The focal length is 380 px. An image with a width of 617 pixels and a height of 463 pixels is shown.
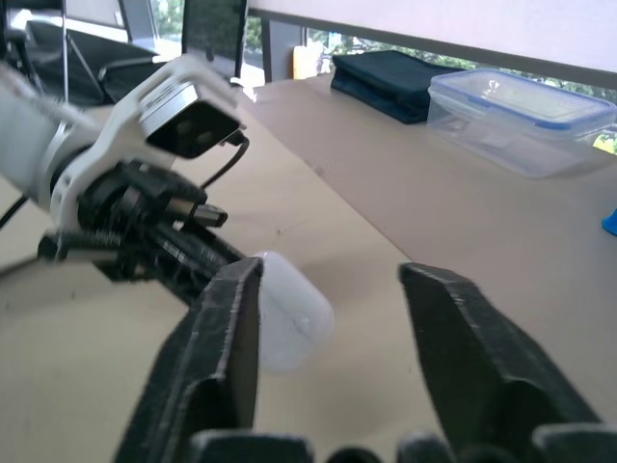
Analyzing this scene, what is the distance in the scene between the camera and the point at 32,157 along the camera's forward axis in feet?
0.709

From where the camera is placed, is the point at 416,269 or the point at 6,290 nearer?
the point at 416,269

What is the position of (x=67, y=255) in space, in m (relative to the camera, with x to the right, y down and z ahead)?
(-0.112, 0.010, 0.172)

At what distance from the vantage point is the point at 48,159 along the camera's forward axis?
8.37 inches

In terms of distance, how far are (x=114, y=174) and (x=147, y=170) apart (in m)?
0.017

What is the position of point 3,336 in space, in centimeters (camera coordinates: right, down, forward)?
(-22.5, 7.6, 27.1)

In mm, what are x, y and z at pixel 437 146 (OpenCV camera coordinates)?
(193, -132, 571)

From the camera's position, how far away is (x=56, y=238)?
0.169 m

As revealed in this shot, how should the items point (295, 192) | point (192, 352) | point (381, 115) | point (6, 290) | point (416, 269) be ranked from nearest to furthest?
point (192, 352), point (416, 269), point (6, 290), point (295, 192), point (381, 115)

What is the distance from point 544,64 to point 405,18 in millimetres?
332

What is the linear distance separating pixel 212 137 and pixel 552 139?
1.395 feet

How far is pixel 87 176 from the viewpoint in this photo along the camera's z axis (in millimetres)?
196

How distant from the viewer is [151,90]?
196 millimetres

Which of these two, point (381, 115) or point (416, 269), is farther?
point (381, 115)

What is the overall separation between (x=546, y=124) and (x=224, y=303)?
492 millimetres

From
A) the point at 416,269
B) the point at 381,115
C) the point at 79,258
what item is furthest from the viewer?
the point at 381,115

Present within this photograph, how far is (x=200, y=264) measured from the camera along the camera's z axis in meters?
0.174

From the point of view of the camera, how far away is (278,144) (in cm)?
56.7

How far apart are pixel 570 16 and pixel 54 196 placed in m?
0.805

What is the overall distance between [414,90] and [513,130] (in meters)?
0.193

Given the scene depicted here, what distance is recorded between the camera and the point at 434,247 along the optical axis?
14.47 inches

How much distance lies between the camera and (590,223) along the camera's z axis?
401 millimetres

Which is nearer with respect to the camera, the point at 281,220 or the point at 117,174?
the point at 117,174
